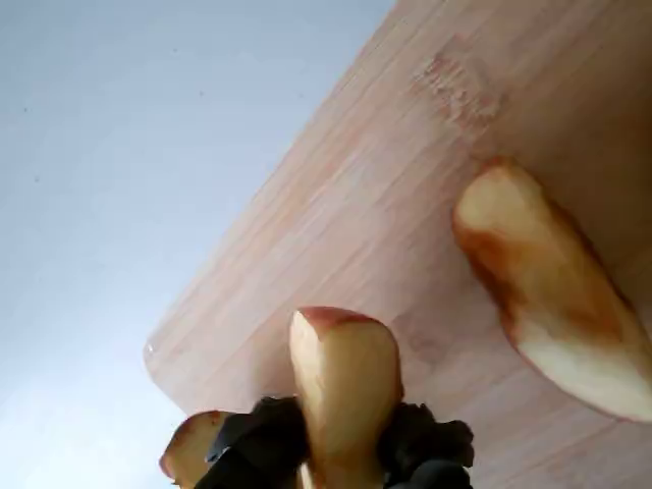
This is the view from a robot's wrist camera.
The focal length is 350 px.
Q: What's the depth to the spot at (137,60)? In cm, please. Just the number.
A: 14.9
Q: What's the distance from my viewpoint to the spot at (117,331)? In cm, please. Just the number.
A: 19.9
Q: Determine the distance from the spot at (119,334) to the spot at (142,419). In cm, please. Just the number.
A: 5.7
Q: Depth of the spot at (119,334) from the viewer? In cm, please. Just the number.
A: 19.9
